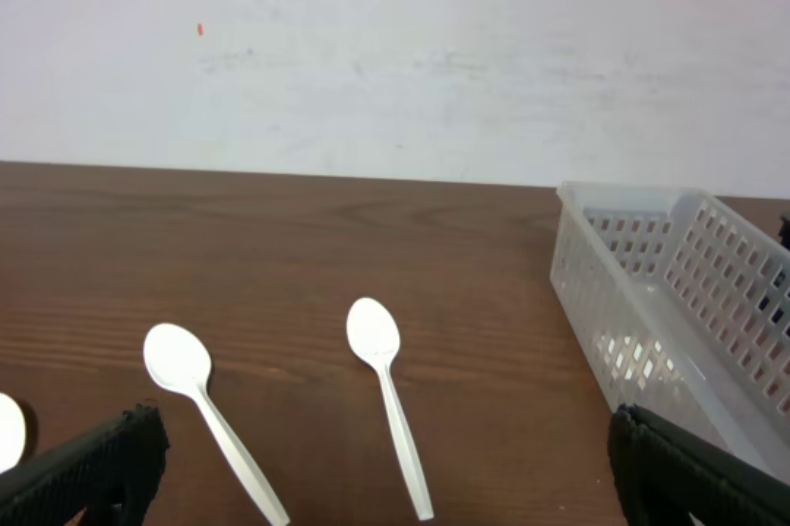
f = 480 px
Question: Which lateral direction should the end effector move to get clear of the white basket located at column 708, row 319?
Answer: Left

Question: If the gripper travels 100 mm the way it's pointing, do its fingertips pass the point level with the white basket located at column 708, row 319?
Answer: No

